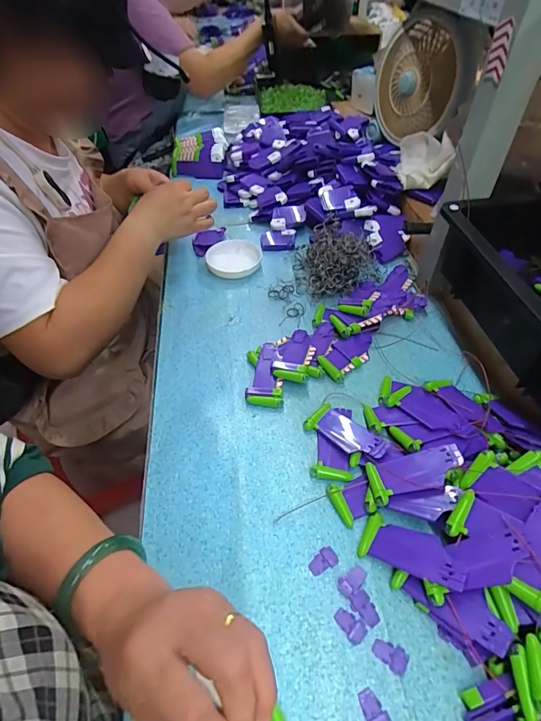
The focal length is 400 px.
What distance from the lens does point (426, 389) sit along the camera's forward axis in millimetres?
477

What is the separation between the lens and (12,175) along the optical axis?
490 mm

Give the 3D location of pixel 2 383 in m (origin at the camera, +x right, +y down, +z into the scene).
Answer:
(-0.457, 0.040, 0.672)

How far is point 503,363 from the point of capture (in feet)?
1.546

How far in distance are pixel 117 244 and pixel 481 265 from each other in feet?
1.518

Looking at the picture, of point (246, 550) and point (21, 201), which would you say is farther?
point (21, 201)

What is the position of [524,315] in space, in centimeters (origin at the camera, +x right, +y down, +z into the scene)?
(25.6, -4.5, 40.0)

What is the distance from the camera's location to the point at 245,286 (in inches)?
25.00

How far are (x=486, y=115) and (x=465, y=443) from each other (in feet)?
1.145

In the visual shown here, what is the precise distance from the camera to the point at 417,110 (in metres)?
0.718

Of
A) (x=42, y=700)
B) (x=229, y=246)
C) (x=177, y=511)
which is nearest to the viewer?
(x=42, y=700)

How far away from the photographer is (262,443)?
44.6 centimetres

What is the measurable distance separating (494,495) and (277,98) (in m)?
1.164

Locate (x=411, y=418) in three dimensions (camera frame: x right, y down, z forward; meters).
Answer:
(0.156, 0.064, 0.439)

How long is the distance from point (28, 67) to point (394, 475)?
2.111 feet

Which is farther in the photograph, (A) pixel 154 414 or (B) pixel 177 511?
(A) pixel 154 414

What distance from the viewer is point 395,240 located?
67.4 cm

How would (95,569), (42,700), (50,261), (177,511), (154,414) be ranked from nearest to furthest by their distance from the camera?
(42,700) < (95,569) < (177,511) < (154,414) < (50,261)

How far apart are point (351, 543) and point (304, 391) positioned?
18.3 centimetres

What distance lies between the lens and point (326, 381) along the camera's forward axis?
496 mm

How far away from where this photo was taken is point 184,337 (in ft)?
1.833

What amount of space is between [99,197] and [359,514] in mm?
647

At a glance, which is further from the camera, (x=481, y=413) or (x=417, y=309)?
(x=417, y=309)
